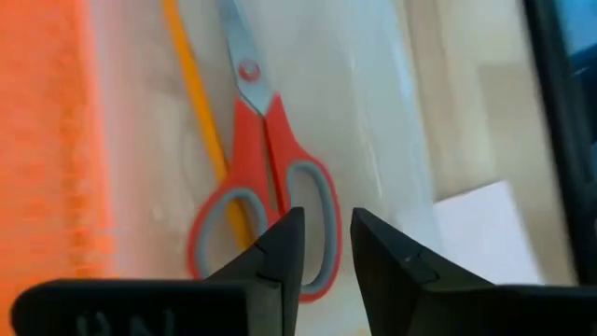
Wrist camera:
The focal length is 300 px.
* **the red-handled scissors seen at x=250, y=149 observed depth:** 15 centimetres
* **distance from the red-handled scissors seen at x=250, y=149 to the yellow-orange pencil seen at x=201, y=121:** 3 centimetres
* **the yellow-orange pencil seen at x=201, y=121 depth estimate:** 16 centimetres
